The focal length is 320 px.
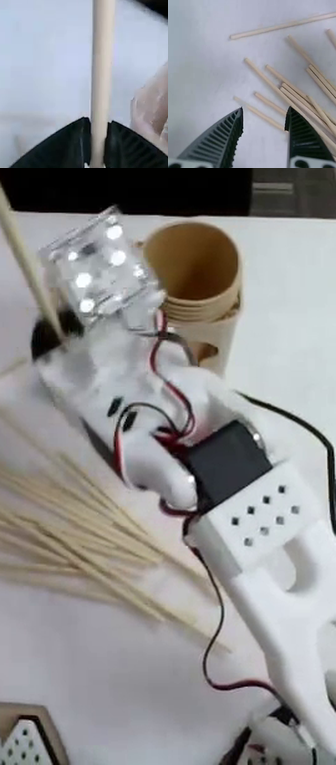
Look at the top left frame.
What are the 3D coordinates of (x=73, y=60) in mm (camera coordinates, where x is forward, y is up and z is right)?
(443, 32, -14)

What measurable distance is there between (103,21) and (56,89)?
307 mm

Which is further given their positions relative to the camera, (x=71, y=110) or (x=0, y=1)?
(x=0, y=1)

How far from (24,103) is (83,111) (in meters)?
0.072

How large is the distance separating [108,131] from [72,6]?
0.414m

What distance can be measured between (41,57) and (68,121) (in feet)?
0.368

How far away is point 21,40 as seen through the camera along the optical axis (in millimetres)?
466

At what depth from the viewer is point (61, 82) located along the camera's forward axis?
41.9 cm

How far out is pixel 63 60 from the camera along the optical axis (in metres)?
0.442

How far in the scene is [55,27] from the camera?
48.4 cm

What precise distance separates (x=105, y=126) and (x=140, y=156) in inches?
0.98

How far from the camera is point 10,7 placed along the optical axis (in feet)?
1.676

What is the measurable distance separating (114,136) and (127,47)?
348 mm

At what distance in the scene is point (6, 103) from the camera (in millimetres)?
398

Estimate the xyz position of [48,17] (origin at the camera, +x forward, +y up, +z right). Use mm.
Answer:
(500, 103, -54)

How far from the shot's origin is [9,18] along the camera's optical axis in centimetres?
49.5

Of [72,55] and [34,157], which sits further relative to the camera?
[72,55]

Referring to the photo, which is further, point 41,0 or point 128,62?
point 41,0

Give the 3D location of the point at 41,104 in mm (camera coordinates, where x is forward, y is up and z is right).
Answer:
(397, -25, -52)

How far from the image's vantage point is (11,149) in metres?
0.359

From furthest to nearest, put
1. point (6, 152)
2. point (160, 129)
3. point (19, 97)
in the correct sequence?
point (19, 97)
point (6, 152)
point (160, 129)

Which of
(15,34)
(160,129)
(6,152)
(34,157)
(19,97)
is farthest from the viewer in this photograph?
(15,34)

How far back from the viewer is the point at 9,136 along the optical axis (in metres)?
0.369
